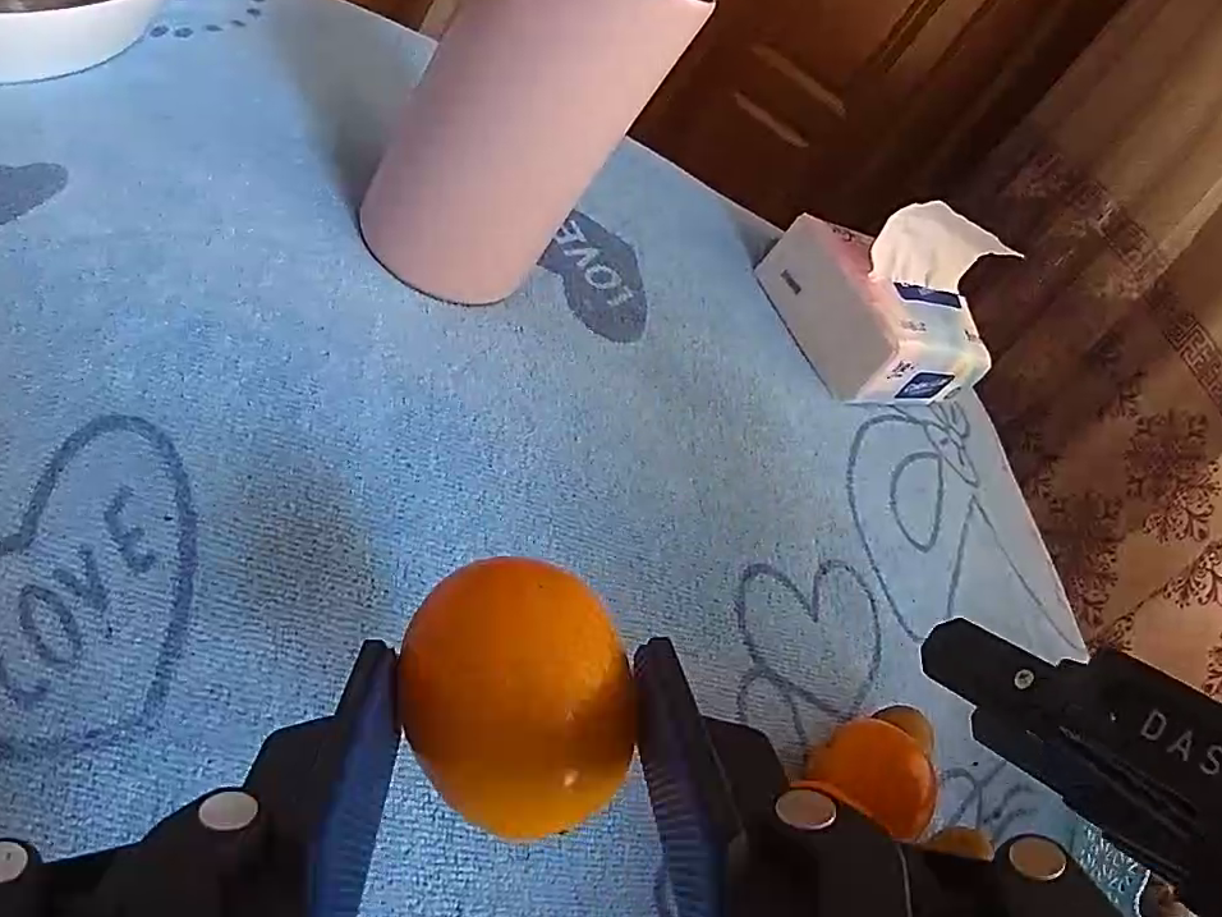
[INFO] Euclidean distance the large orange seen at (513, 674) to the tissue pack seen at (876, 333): 12 inches
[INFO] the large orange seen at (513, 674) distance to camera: 4 inches
